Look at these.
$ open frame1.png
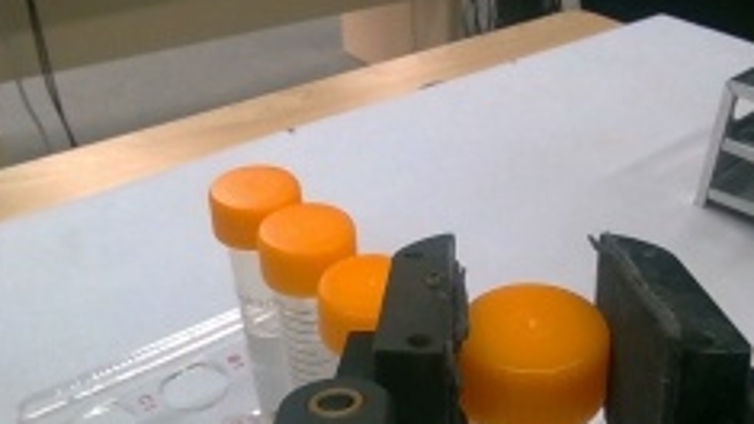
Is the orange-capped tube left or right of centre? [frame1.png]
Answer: right
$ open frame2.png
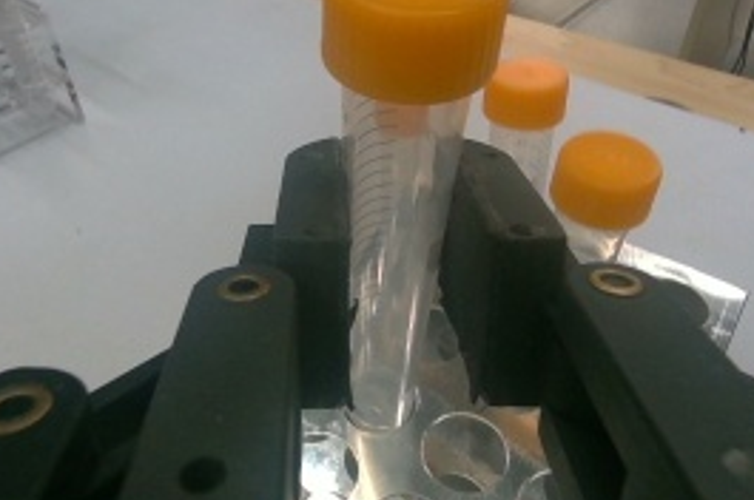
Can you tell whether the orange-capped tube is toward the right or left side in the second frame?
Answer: right
